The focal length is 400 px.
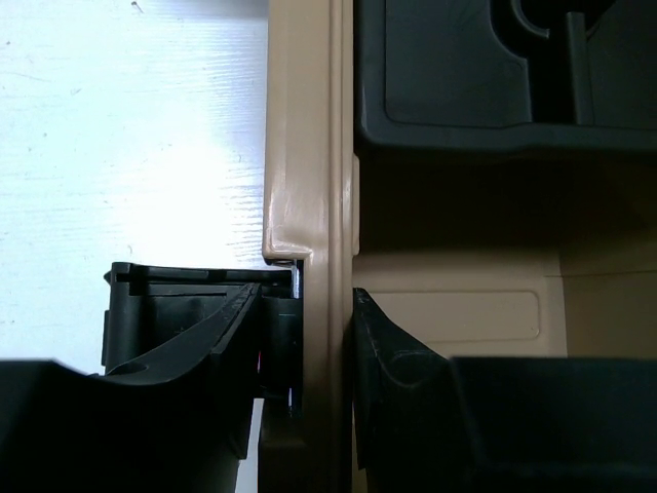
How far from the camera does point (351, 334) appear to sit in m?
0.12

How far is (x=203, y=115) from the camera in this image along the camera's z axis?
28.7 centimetres

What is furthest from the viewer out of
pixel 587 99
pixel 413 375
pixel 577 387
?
pixel 587 99

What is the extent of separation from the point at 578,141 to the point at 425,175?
13.1 cm

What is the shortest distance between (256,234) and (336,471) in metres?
0.19

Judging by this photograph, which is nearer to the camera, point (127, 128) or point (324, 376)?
point (324, 376)

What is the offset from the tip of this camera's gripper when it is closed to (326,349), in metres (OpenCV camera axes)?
(0.007, 0.011, -0.035)

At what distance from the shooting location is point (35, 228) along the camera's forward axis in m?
0.26

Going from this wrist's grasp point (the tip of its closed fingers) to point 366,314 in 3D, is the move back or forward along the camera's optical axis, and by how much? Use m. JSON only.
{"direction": "back", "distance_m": 0.038}

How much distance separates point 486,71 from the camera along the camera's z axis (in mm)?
182

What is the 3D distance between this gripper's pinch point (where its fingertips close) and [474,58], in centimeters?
13.2

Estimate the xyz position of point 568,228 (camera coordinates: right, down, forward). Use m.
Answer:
(0.185, -0.016, 0.298)

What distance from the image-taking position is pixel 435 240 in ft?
0.97

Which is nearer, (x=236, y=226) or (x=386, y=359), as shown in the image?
(x=386, y=359)

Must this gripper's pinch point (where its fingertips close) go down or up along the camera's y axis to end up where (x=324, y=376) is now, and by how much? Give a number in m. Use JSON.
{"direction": "down", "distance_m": 0.019}

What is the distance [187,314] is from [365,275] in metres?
0.17

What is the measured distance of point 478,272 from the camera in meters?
0.30

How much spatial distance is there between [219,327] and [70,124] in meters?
0.25

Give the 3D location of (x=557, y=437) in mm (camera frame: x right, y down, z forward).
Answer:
(18, 14, 30)

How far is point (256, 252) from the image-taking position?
0.931ft

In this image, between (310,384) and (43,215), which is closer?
(310,384)

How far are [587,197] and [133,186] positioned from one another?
31.5 centimetres

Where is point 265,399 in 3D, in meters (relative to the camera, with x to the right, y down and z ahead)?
(-0.018, 0.047, 0.128)

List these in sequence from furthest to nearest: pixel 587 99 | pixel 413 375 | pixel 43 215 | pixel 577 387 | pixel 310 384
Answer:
1. pixel 43 215
2. pixel 587 99
3. pixel 310 384
4. pixel 413 375
5. pixel 577 387

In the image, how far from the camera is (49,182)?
268mm

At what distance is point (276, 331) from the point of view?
0.13 m

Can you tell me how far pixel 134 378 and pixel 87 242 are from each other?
24.2cm
